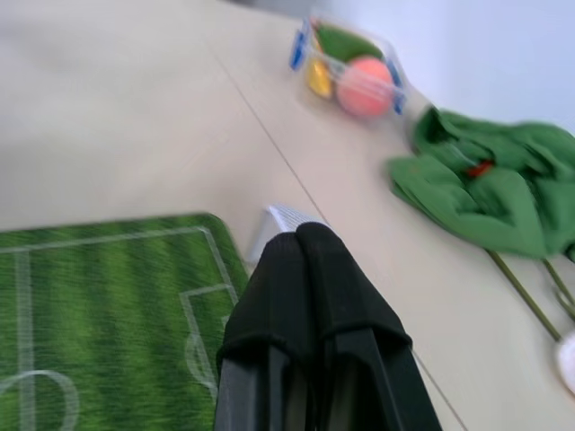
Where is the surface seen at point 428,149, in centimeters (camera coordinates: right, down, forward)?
(18.9, -8.5, 45.9)

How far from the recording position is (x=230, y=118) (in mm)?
376

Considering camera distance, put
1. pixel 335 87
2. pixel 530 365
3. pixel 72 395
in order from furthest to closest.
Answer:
pixel 335 87 > pixel 530 365 > pixel 72 395

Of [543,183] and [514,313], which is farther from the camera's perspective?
[543,183]

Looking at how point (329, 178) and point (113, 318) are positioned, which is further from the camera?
point (329, 178)

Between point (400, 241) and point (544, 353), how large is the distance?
0.470 ft

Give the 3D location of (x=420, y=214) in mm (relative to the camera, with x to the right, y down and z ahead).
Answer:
(143, -1, 369)

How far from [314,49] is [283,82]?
0.066 metres

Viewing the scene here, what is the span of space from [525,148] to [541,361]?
0.252 m

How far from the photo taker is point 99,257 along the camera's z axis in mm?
212

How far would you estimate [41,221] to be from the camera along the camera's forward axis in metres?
0.219

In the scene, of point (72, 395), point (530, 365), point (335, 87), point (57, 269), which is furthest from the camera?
point (335, 87)

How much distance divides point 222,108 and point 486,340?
0.331 metres

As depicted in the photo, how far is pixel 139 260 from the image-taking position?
0.720ft

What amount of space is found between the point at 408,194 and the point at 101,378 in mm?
310

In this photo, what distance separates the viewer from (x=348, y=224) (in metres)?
0.317

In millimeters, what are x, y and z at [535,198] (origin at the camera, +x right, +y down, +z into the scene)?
(294, -19, 407)

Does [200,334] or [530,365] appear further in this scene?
[530,365]

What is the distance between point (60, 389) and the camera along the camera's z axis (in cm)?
16.0

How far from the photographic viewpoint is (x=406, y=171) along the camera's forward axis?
0.375 metres

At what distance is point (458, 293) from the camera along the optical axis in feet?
0.998

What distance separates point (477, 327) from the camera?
28.2 cm

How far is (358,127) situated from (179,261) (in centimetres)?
32.1
